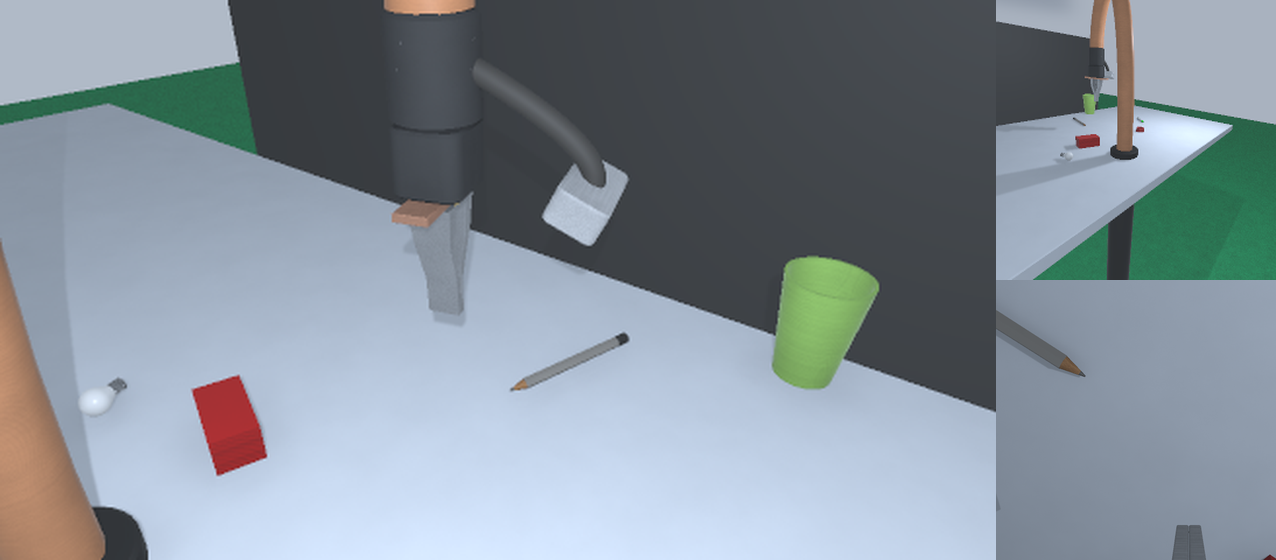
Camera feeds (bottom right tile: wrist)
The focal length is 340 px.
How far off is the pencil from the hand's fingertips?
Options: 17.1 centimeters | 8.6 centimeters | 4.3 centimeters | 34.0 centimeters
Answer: 17.1 centimeters
